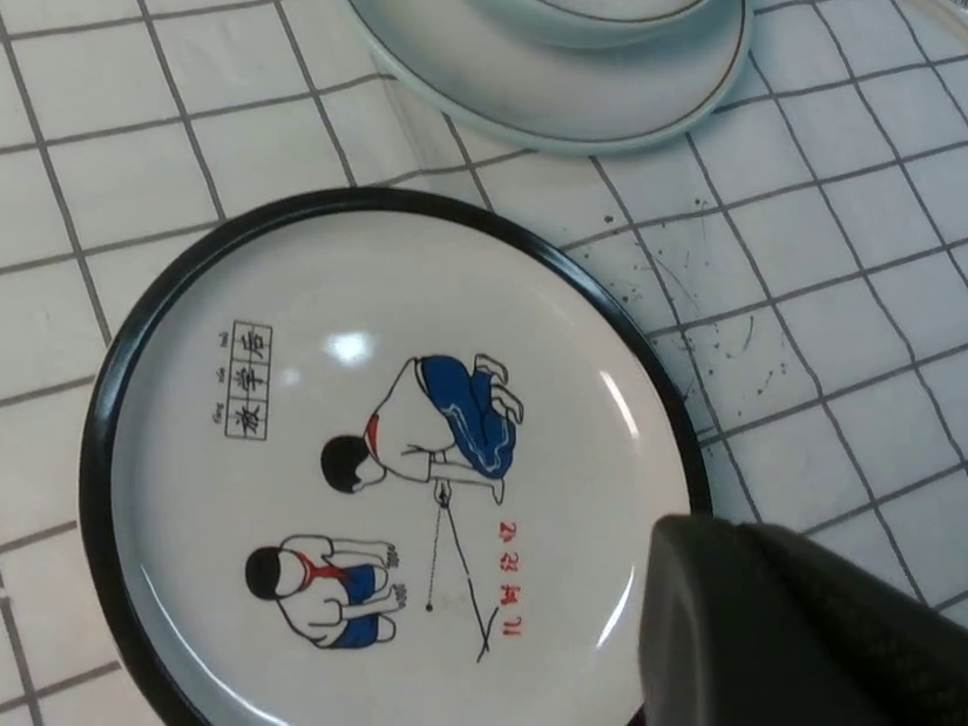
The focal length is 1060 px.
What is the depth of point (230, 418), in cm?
30.7
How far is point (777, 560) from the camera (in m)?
0.103
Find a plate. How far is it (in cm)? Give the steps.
Pixel: (388, 463)
Opposite edges: (81, 457), (698, 457)
Apparent size = 698 - 81 = 617 px
Actual size: about 18.7 cm
Distance from the camera = focal length * actual size / apparent size = 1060 * 18.7 / 617 = 32.1 cm
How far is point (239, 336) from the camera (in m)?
0.315
